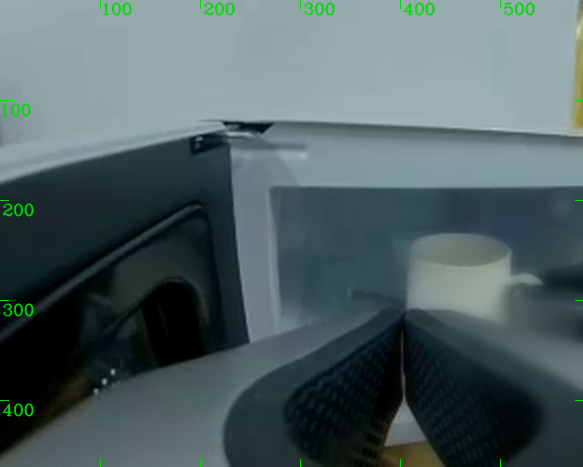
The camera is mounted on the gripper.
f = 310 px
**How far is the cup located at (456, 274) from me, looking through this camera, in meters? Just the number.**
0.187

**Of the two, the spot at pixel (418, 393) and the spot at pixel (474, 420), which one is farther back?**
spot at pixel (418, 393)

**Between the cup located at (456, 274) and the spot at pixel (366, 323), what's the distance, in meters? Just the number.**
0.118

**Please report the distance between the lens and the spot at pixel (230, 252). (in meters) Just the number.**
0.136

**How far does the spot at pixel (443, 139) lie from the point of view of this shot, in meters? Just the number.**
0.126

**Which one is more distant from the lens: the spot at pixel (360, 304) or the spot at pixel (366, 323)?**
spot at pixel (360, 304)

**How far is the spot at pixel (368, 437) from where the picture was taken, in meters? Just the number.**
0.098

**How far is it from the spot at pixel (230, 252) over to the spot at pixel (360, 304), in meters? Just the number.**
0.233

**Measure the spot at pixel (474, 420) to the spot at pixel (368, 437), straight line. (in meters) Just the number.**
0.038

